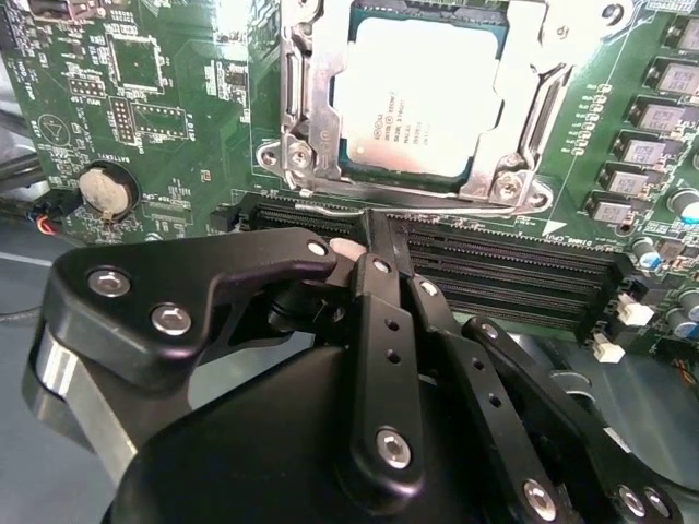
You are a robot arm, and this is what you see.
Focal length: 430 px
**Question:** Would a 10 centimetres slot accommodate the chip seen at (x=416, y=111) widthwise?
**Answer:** Yep

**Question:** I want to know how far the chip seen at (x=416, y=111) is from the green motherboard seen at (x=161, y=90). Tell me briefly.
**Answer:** The distance is about 8.8 centimetres.

